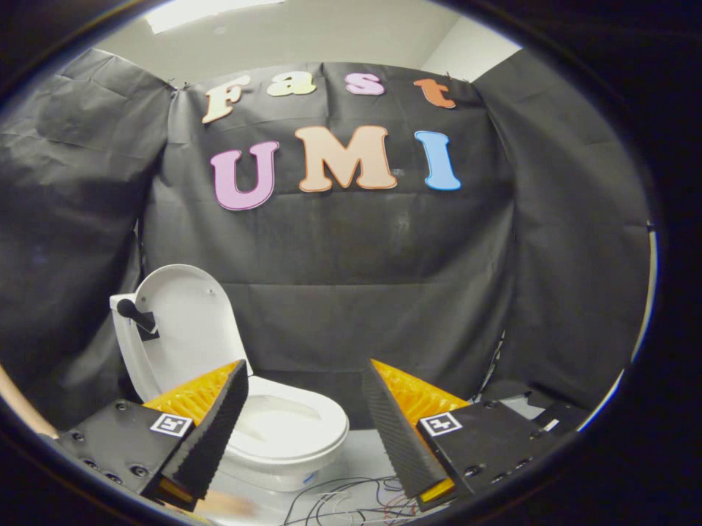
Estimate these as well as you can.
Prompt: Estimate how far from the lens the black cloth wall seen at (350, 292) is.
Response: Roughly 82.9 cm from the viewpoint.

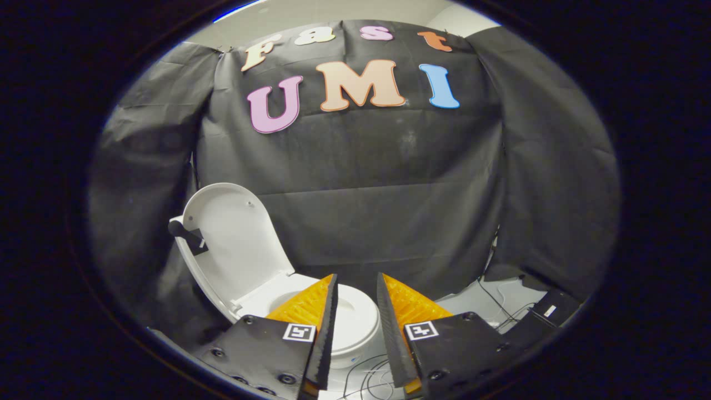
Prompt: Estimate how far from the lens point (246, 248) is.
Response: Roughly 50.4 cm from the viewpoint.

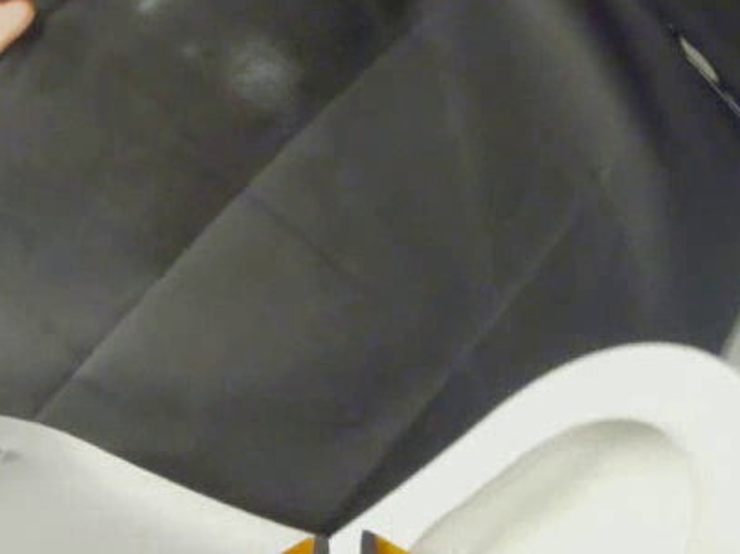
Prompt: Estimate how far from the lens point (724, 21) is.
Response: Roughly 83.1 cm from the viewpoint.

